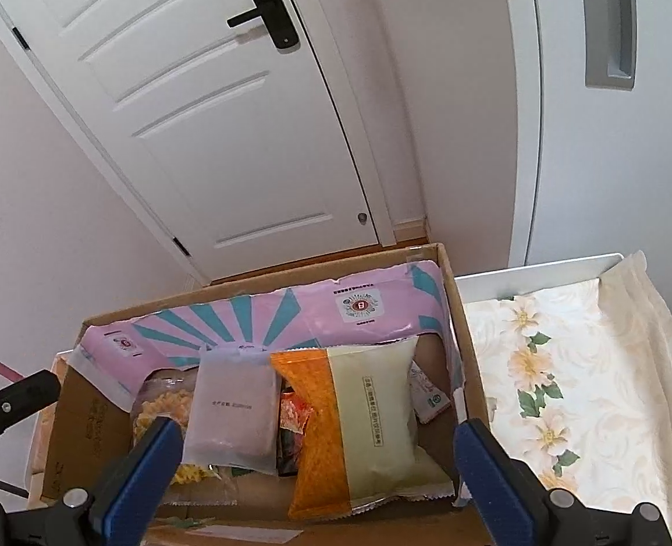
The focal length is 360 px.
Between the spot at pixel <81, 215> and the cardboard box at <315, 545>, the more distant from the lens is the spot at pixel <81, 215>.
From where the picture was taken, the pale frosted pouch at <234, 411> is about 0.235 m away.
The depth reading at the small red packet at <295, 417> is 0.249 m.
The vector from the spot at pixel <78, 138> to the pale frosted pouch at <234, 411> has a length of 1.162 m.
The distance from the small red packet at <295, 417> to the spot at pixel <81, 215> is 1.068 m.
